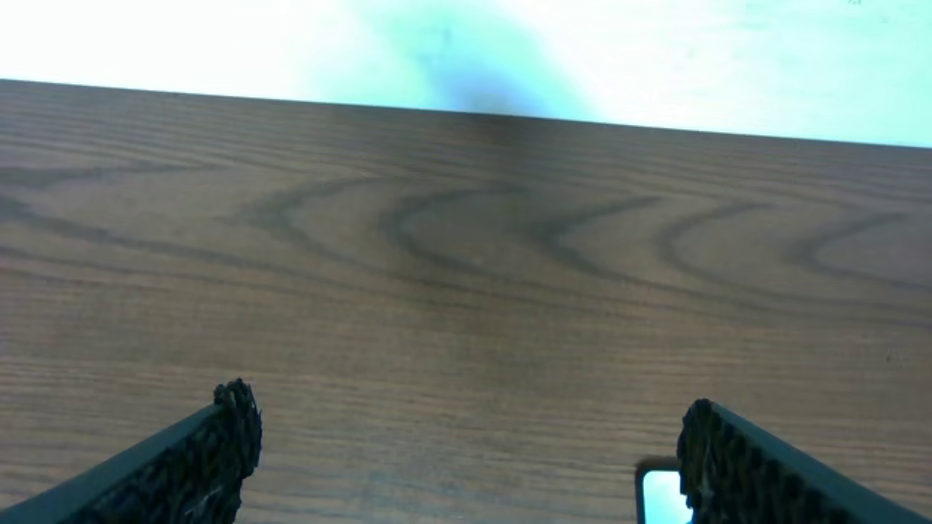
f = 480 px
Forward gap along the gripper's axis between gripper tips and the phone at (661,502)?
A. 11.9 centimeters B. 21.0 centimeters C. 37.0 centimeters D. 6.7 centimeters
A
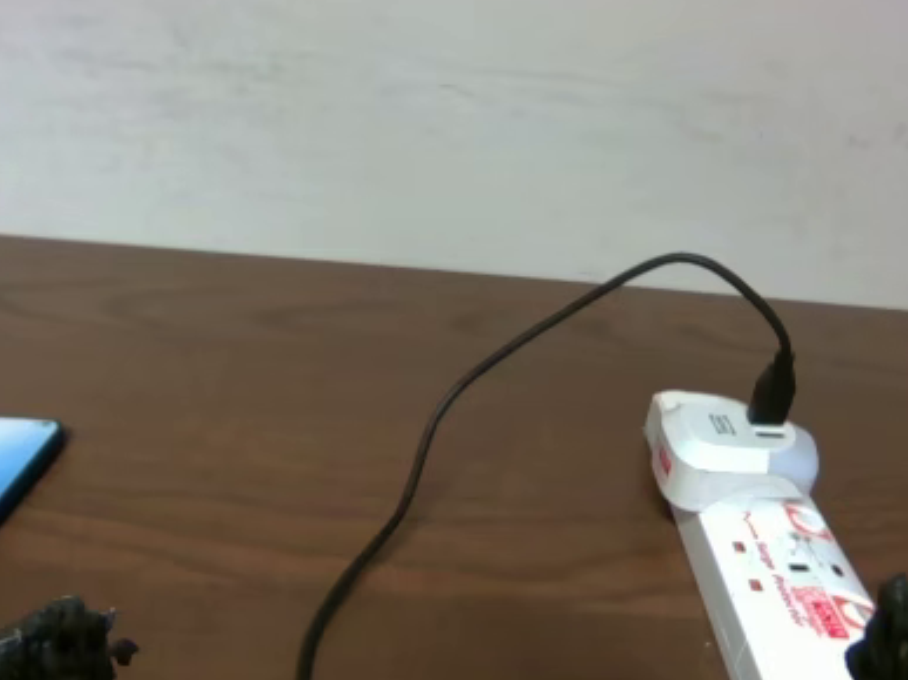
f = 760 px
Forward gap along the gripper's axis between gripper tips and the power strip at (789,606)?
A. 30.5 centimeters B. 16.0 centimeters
B
